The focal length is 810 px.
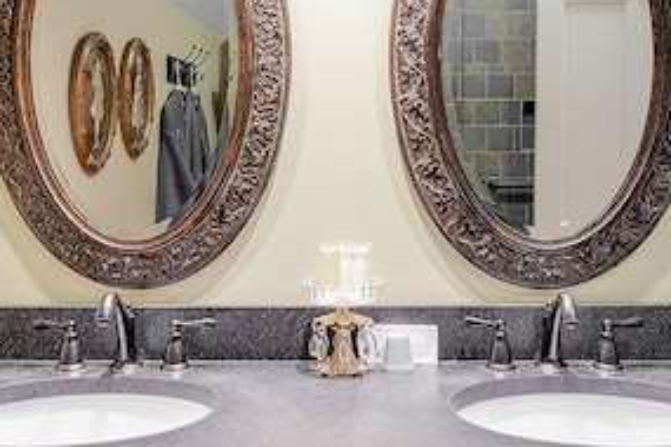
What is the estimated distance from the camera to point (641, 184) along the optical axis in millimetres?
1595

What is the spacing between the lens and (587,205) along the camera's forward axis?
1.61 m

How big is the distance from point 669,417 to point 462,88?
2.33 ft

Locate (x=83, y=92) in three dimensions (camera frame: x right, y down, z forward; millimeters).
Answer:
(-506, -264, 1623)

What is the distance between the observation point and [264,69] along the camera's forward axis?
5.24ft

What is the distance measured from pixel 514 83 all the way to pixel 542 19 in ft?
0.45

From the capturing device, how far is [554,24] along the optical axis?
158 centimetres

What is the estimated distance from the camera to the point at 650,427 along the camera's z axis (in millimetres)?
1460

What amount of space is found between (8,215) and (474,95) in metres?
0.97

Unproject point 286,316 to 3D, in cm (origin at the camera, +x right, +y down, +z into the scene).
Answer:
(-10, 18, 160)

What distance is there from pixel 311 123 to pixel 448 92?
0.28 metres

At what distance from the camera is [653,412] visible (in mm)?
1468

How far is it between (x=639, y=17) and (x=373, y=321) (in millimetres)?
793

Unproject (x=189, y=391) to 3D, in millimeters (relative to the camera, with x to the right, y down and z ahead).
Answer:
(-258, 295, 1454)

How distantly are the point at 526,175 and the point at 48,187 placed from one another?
0.95 metres

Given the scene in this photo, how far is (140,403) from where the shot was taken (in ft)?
4.89

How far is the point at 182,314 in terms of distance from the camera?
1597mm

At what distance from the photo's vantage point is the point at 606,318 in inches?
62.2
